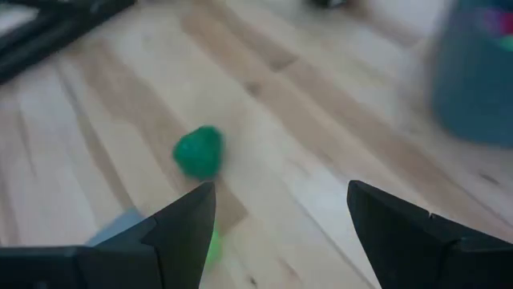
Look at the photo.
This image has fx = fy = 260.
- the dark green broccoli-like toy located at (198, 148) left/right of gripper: left
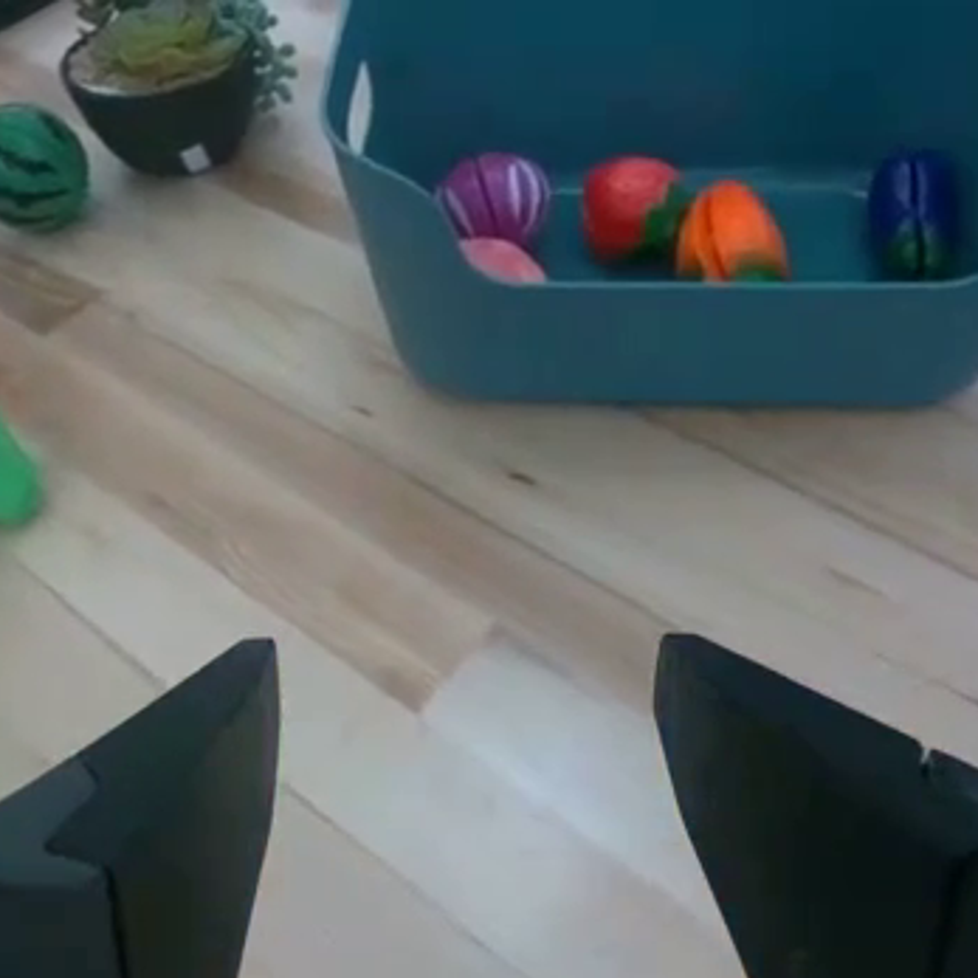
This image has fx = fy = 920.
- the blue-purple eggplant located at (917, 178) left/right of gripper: right
